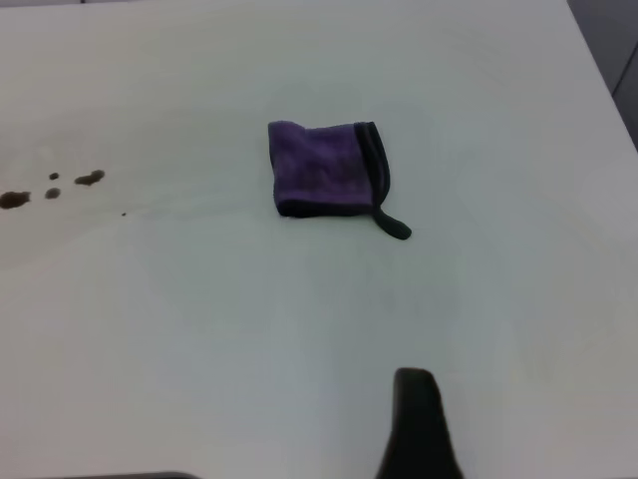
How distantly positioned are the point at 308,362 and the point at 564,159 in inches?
13.22

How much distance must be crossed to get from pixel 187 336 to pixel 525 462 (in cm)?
28.4

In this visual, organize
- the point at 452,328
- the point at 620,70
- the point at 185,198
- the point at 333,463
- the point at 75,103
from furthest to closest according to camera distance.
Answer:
the point at 620,70 → the point at 75,103 → the point at 185,198 → the point at 452,328 → the point at 333,463

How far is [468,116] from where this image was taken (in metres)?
0.651

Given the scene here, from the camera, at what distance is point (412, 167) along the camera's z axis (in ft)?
2.014

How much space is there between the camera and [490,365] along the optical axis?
19.47 inches

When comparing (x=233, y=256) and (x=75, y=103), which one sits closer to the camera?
(x=233, y=256)

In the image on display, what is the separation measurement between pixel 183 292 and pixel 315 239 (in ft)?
0.424

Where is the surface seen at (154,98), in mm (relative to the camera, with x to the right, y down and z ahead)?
(-177, -163, 678)

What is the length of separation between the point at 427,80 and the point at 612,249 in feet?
0.886

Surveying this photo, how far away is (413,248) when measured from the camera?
55.9 cm

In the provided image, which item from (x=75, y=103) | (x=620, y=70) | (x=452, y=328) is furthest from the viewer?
(x=620, y=70)

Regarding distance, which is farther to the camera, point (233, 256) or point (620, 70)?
point (620, 70)

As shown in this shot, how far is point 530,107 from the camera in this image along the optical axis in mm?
656

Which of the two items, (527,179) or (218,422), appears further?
(527,179)

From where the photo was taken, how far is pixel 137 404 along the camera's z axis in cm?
48.5

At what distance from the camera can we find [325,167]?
1.970 ft

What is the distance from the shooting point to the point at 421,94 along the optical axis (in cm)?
67.1

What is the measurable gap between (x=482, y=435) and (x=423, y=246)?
0.174 metres

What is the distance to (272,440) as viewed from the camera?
0.466 meters

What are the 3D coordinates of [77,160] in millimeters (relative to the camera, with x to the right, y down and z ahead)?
(-244, -87, 630)

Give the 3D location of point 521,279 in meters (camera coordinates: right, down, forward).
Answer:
(0.184, 0.031, 0.539)

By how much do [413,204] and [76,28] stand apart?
47.5 centimetres
